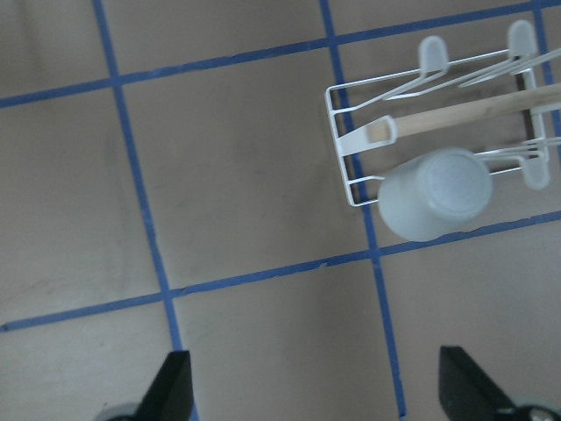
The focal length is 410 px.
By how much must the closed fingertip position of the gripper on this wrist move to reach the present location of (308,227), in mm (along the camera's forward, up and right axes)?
(296, 39, 17)

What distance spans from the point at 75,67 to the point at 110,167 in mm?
111

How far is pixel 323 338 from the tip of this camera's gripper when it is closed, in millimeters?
321

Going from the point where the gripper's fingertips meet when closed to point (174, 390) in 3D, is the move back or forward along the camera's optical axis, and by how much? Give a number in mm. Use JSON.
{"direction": "back", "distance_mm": 37}

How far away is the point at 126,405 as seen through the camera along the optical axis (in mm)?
460

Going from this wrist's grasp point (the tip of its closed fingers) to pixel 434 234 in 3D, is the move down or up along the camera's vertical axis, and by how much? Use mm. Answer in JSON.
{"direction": "up", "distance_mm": 38}

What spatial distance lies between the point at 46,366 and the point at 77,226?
16.1 centimetres

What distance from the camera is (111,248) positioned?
0.447 meters

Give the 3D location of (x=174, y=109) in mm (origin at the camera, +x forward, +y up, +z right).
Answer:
(440, 109, -116)

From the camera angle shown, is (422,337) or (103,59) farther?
(422,337)

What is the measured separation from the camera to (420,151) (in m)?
0.457

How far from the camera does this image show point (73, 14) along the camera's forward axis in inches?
16.86

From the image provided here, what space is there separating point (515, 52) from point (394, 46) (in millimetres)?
170

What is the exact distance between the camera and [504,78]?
0.456 meters

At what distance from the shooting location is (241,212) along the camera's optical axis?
45.2 centimetres

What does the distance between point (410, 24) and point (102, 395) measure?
0.537 meters

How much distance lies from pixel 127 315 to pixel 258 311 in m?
0.145

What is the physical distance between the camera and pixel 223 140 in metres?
0.445

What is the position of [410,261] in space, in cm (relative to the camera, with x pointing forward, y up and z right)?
(46.5, -5.8, 14.6)

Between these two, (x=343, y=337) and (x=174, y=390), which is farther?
(x=343, y=337)

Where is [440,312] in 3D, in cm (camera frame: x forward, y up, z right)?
(47.2, -11.8, 18.3)

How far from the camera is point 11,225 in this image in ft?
1.443

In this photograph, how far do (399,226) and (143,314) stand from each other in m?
0.293

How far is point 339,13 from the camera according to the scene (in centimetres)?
44.2

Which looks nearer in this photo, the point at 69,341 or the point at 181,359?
the point at 181,359
